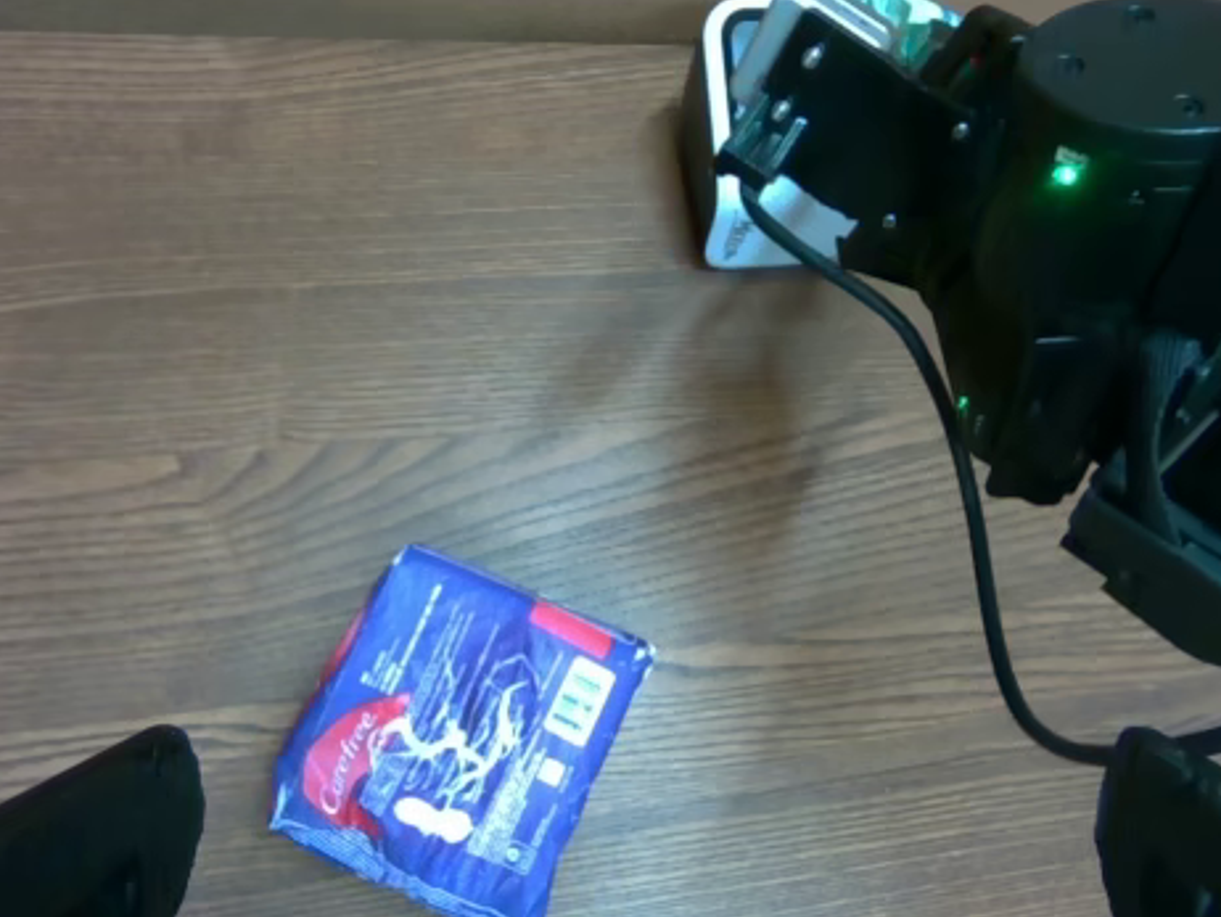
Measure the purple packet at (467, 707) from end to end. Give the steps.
Physical size ≈ 12.4 cm
Edge pixels: (391, 885), (519, 589)
Apparent size = √((519 − 391)² + (885 − 589)²) = 322 px
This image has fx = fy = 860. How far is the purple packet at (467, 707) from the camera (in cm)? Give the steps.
Depth = focal length × physical size ÷ apparent size = 860 × 12.4 ÷ 322 = 33.1 cm
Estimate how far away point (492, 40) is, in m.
0.519
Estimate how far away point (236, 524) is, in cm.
41.1
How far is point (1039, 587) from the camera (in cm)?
47.7
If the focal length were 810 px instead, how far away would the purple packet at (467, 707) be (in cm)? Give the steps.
Depth = focal length × physical size ÷ apparent size = 810 × 12.4 ÷ 322 = 31.2 cm
